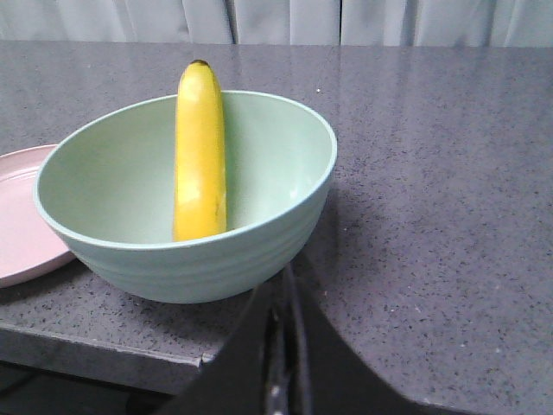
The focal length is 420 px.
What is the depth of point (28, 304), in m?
0.318
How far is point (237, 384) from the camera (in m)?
0.069
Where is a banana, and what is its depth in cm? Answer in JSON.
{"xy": [200, 183], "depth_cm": 31.8}
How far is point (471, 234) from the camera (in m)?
0.346
